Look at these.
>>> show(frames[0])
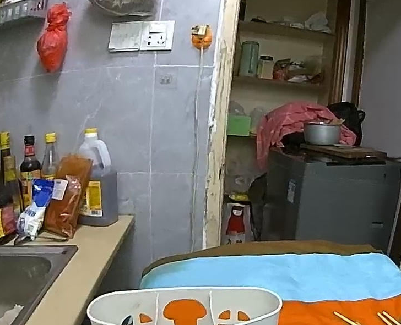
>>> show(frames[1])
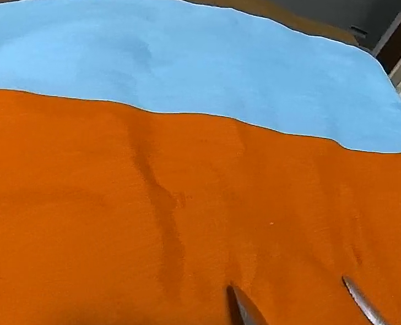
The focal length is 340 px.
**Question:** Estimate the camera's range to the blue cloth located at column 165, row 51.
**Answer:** 24 cm

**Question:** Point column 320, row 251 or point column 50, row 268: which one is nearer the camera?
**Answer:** point column 50, row 268

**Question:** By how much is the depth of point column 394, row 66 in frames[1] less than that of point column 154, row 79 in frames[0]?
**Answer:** 17 cm

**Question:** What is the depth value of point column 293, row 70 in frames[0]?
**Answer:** 221 cm

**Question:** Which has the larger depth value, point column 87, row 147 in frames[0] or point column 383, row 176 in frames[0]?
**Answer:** point column 383, row 176 in frames[0]

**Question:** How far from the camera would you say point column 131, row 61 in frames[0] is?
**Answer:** 90 cm

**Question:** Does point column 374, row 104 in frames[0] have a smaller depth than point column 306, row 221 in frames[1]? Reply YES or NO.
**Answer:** NO

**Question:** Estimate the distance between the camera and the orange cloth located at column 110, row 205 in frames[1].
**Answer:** 15 cm

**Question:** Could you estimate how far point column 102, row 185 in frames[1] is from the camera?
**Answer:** 16 cm

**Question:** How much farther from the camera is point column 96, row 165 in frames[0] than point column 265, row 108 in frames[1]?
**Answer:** 63 cm

